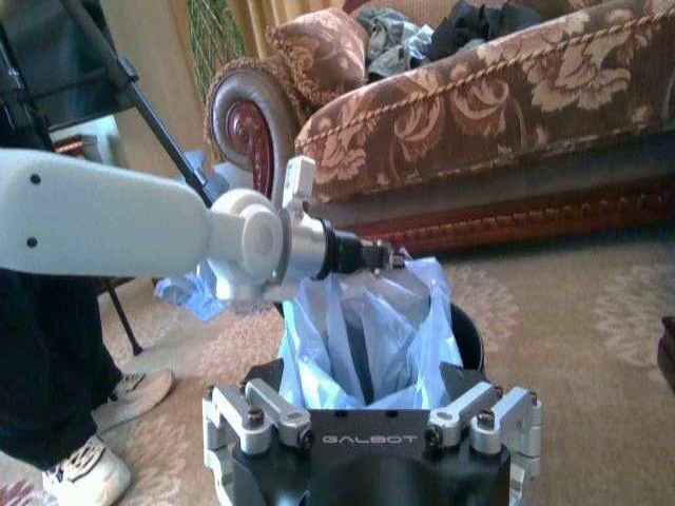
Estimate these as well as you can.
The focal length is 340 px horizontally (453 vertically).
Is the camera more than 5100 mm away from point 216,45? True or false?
False.
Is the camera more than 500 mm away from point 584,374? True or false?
True.
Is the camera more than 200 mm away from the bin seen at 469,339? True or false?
True.
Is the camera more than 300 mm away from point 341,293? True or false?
True.
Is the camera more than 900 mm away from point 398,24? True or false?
True.
